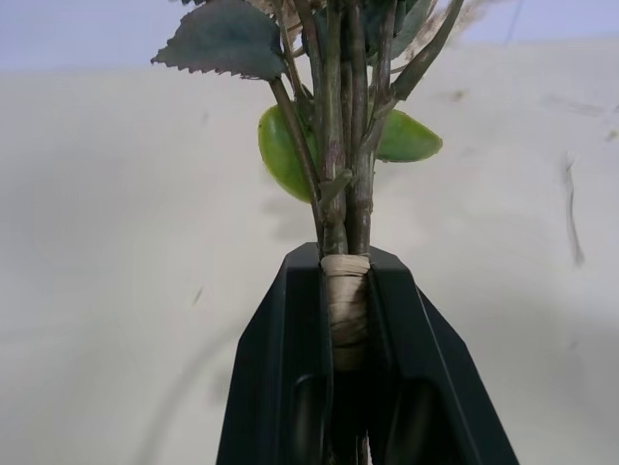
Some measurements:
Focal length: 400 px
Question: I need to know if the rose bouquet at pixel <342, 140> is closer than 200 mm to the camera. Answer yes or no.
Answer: yes

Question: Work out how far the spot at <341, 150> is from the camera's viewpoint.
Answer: 89 mm

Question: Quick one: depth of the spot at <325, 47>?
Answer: 93 mm

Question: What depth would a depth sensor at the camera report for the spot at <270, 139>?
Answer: 106 mm

